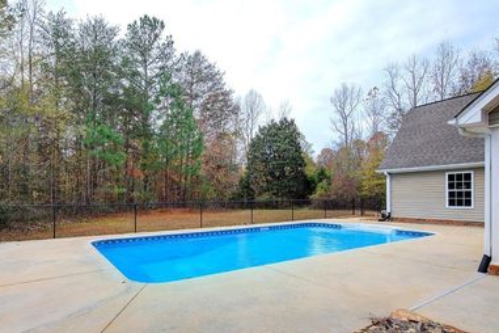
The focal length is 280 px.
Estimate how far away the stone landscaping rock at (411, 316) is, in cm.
275.7
